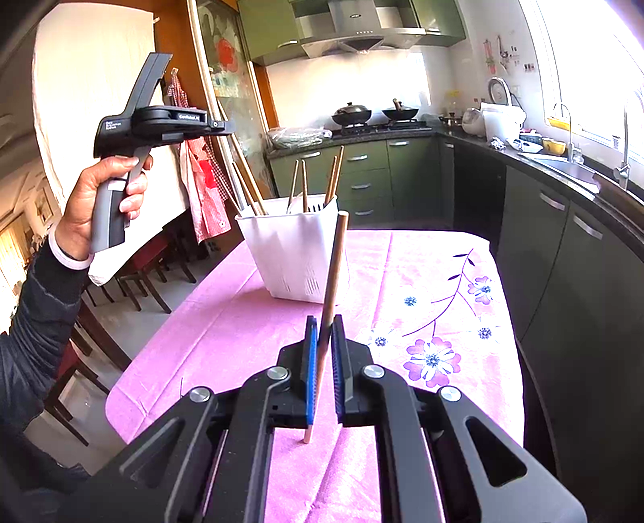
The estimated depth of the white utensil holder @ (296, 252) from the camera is 337 millimetres.
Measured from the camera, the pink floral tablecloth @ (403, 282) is 389 millimetres away.
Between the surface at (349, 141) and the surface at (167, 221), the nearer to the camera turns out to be the surface at (167, 221).
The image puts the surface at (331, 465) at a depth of 186 millimetres.
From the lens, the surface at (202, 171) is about 1154 millimetres away.
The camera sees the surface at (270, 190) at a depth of 1801 millimetres.
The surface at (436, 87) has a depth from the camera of 1649 millimetres.
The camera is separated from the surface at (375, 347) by 300 millimetres.
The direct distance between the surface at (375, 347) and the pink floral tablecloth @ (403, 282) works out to 134 millimetres.
